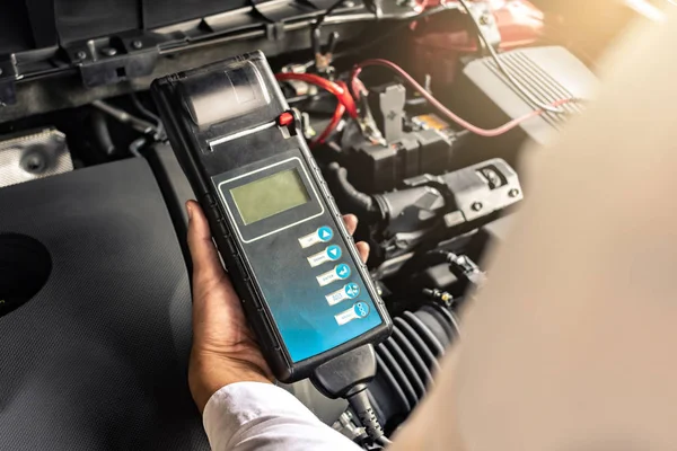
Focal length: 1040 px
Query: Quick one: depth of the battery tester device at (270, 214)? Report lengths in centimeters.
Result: ~77.3 centimeters.
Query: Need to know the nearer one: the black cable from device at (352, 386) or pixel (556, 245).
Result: Pixel (556, 245).
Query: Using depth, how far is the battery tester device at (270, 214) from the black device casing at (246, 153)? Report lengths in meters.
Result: ~0.050 meters.
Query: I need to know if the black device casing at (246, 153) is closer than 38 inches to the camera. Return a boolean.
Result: True
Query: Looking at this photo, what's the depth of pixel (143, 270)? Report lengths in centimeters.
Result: ~77.3 centimeters.
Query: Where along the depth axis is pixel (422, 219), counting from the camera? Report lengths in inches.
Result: ~34.9 inches.
